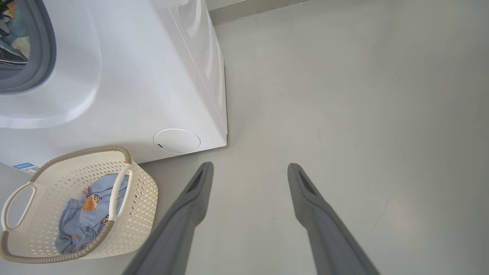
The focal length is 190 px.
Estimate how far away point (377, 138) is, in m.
0.387
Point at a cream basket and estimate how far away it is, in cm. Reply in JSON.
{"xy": [145, 187], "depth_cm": 39.0}
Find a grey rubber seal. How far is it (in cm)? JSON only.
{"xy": [46, 49], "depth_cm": 24.3}
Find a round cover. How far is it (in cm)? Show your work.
Position in the image: (176, 141)
Edges: (153, 142), (200, 142)
Apparent span = 200 − 153 = 47 px
Real span ≈ 10.2 cm
Distance from the camera = focal length × real span ÷ apparent span = 190 × 10.2 ÷ 47 = 41.2 cm
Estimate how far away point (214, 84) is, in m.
0.414
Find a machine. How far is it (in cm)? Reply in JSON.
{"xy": [133, 76], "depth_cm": 27.2}
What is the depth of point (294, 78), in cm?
54.3
